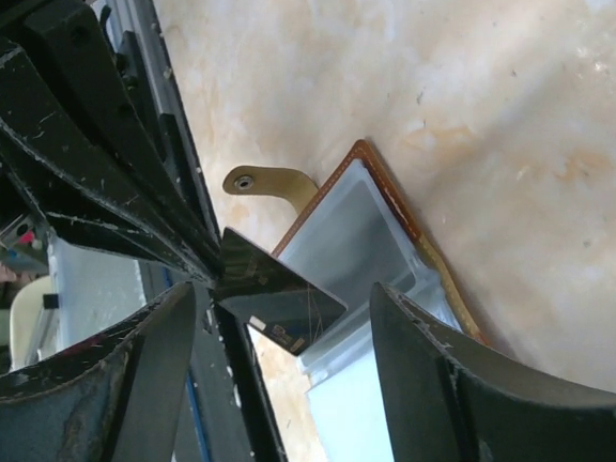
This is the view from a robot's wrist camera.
Query: How much distance separates the camera from the card @ (279, 290), in centimetres? Number only.
Result: 20.7
Query: How far from the camera would you say the spot at (552, 178) is, in centimetres? Number only.
Result: 15.0
Query: How far is the spot at (393, 80) away from the card @ (279, 290), in centimetres? Number only.
Result: 10.6
Query: Can you tell me which is farther away, the spot at (354, 386) or the spot at (516, 127)?
Result: spot at (354, 386)
Query: Less than 10 centimeters from the camera: is that where the spot at (393, 80) is? Write 1 for yes and 0 for no.
Result: 0
